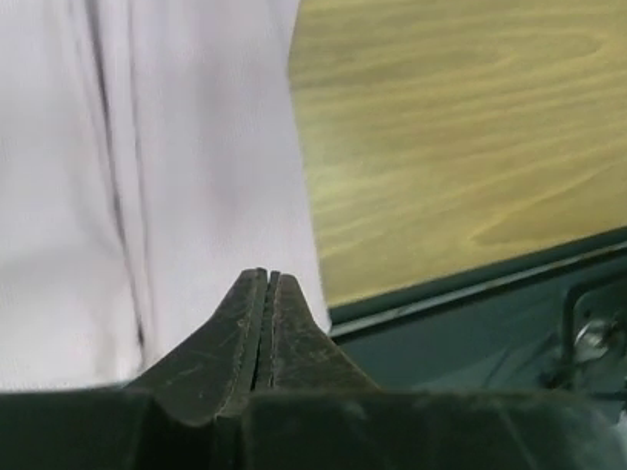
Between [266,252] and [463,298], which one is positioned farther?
[463,298]

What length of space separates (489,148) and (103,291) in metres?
0.204

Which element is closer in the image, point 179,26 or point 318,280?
point 179,26

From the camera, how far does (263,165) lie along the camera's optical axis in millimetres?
263

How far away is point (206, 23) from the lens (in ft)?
0.781

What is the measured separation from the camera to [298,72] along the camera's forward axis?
0.261 m

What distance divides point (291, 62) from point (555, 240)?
0.198 meters

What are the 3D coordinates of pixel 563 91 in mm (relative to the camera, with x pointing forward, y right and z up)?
(327, 135, 78)

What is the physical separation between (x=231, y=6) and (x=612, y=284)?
0.288 m

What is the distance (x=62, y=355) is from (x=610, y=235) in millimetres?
321

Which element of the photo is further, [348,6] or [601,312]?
[601,312]

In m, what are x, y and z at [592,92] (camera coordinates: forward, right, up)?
(0.336, 0.155, 0.079)

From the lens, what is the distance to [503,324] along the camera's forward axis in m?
0.360

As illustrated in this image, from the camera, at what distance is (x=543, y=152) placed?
1.094 feet

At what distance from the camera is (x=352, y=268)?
0.993 feet

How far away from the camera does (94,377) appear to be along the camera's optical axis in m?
0.257

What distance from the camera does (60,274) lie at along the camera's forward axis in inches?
9.54
